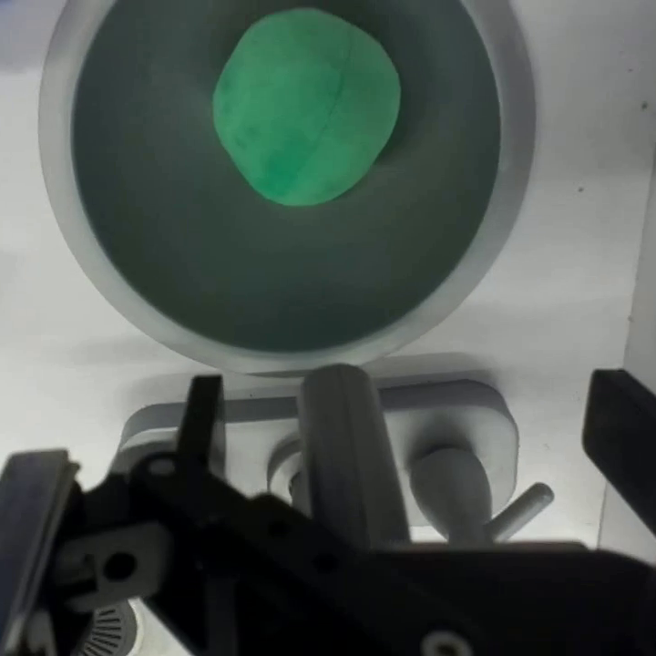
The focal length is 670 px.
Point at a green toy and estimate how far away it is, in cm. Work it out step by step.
Location: (307, 104)
Endpoints: (227, 60), (379, 155)
Size in the image = sqrt((379 - 227)**2 + (155 - 60)**2) = 179 px
Physical size ~ 5.8 cm
Depth = focal length * physical size / size in the image = 670 * 5.8 / 179 = 21.7 cm
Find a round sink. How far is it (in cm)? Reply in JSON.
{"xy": [289, 291], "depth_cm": 24.8}
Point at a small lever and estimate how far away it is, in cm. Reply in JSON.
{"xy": [457, 488], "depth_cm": 23.6}
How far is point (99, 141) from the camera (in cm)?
22.7
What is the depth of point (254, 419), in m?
0.254
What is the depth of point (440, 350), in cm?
26.2
